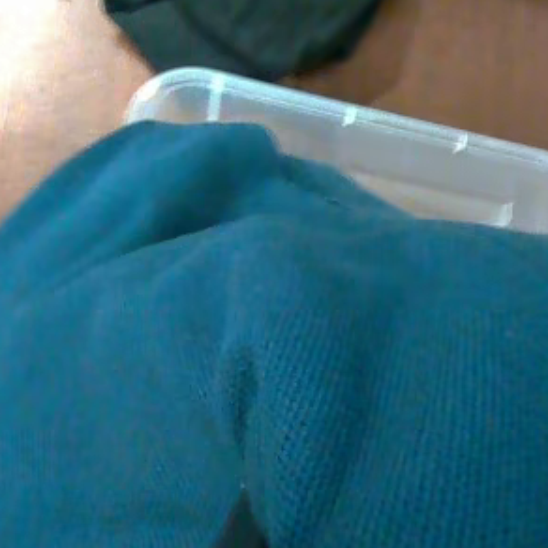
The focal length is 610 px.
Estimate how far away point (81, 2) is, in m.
0.396
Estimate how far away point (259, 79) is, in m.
0.386
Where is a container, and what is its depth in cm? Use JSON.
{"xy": [455, 175], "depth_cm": 29.3}
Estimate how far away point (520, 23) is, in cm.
46.3
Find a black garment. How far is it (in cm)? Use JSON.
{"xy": [259, 14], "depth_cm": 37.3}
